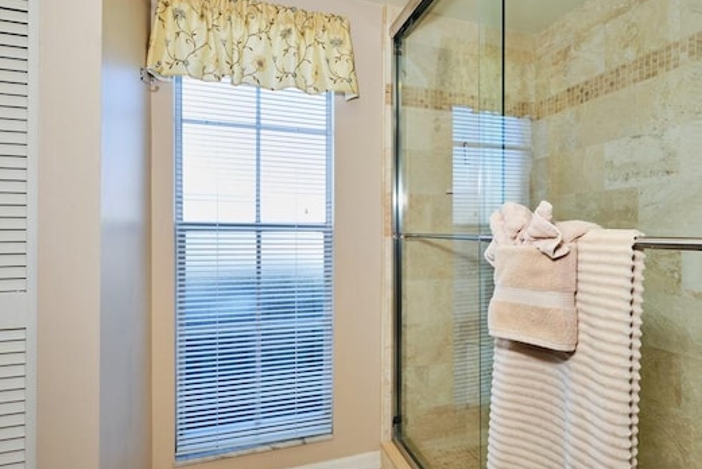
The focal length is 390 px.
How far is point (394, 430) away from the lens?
193 centimetres

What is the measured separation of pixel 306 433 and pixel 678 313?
1624mm

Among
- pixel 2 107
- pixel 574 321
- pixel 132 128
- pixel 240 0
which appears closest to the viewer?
pixel 574 321

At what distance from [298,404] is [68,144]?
1.37 metres

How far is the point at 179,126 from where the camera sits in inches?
66.8

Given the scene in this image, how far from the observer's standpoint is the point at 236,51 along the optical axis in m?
1.66

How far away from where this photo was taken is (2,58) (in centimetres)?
110

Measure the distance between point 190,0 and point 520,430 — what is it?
1.92 meters

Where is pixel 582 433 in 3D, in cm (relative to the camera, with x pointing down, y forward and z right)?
(43, 81, 50)

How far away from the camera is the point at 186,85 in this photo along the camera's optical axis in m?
1.70

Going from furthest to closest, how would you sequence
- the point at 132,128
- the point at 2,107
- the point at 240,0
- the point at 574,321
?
the point at 240,0 > the point at 132,128 > the point at 2,107 > the point at 574,321

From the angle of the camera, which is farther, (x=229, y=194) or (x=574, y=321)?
(x=229, y=194)

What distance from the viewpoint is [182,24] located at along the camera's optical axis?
1.60 metres

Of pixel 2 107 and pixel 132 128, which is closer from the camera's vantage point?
pixel 2 107

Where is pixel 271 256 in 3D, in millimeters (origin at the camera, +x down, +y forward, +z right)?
(100, 1799, -353)

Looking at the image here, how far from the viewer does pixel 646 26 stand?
144 centimetres

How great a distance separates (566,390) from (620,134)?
1.21m

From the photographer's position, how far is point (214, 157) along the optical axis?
173cm

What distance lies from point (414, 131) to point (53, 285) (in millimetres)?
1464

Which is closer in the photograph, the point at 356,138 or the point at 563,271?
the point at 563,271

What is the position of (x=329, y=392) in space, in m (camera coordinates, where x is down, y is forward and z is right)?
(0.76, 1.88, -0.09)

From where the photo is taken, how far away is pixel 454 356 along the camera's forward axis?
158 centimetres

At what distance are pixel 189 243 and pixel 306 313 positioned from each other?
60 cm
